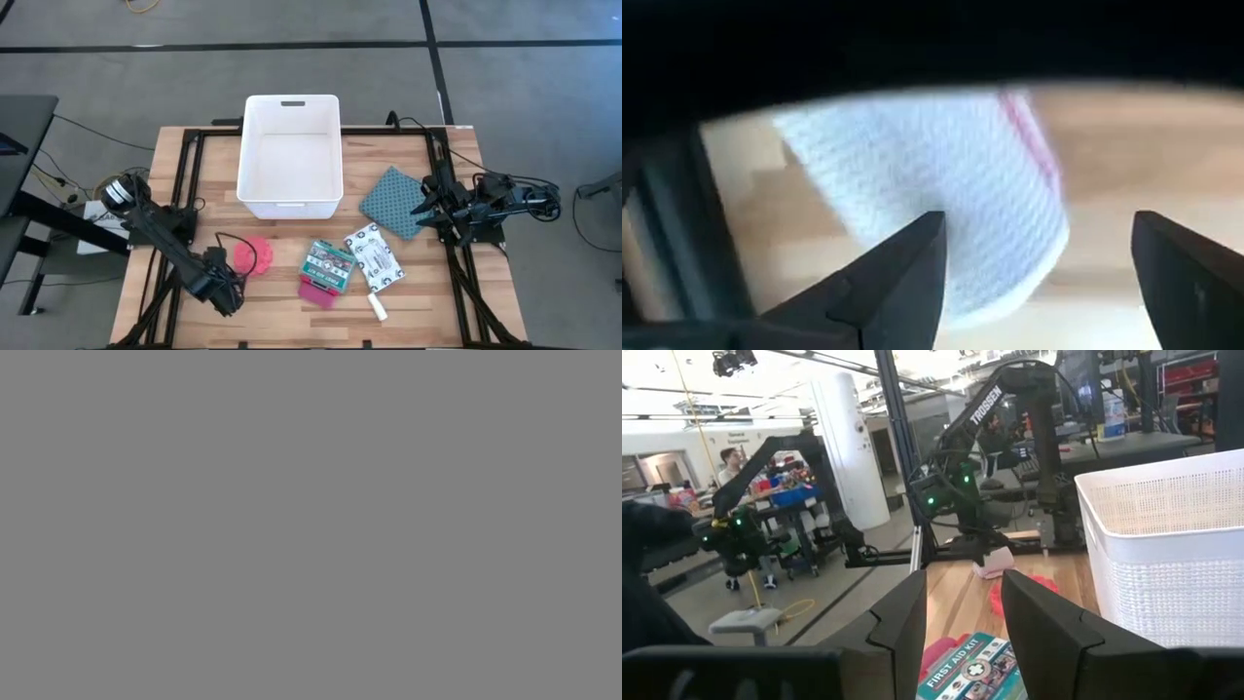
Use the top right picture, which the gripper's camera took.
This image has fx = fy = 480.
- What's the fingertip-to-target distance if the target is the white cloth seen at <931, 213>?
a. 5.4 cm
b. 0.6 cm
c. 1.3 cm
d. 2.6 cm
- d. 2.6 cm
